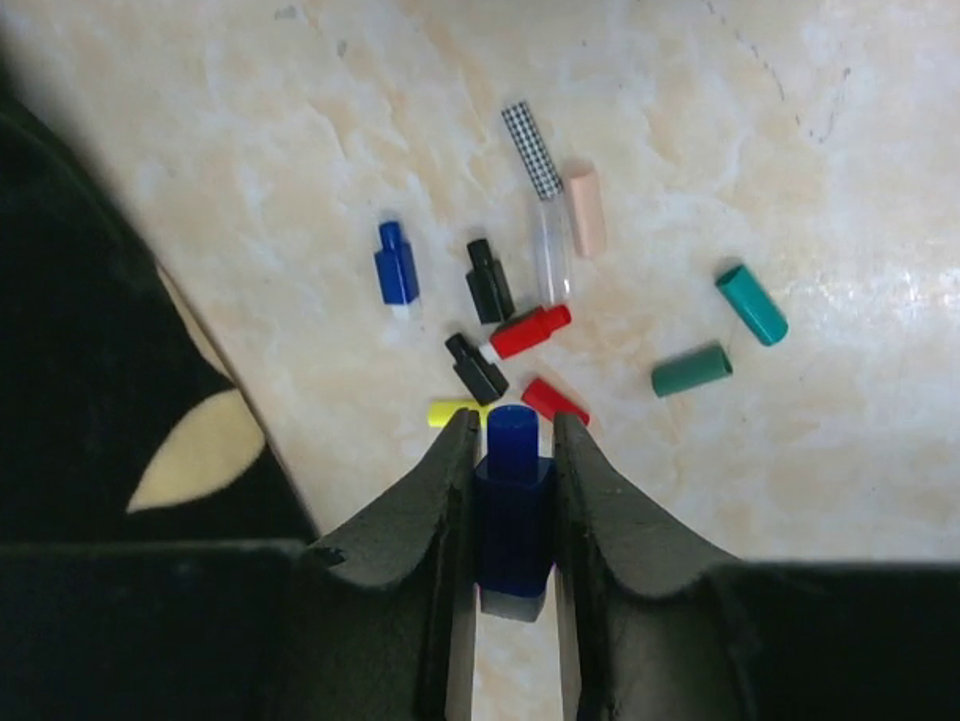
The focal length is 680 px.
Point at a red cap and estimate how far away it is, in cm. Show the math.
Location: (528, 330)
Endpoints: (495, 349), (568, 309)
Span in the image = √((568 - 495)² + (349 - 309)²) = 83 px
Actual span ≈ 3.5 cm
Distance from the camera = focal length × actual span / span in the image = 680 × 3.5 / 83 = 28.7 cm
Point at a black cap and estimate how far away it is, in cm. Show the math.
Location: (486, 280)
Endpoints: (473, 242), (499, 320)
Span in the image = √((499 - 473)² + (320 - 242)²) = 82 px
Actual span ≈ 3.3 cm
Distance from the camera = focal length × actual span / span in the image = 680 × 3.3 / 82 = 27.4 cm
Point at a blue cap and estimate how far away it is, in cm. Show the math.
Location: (393, 259)
Endpoints: (386, 221), (403, 305)
Span in the image = √((403 - 386)² + (305 - 221)²) = 86 px
Actual span ≈ 3.5 cm
Distance from the camera = focal length × actual span / span in the image = 680 × 3.5 / 86 = 27.7 cm
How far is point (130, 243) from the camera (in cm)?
31.8
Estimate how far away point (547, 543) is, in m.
0.12
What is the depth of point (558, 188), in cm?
25.2
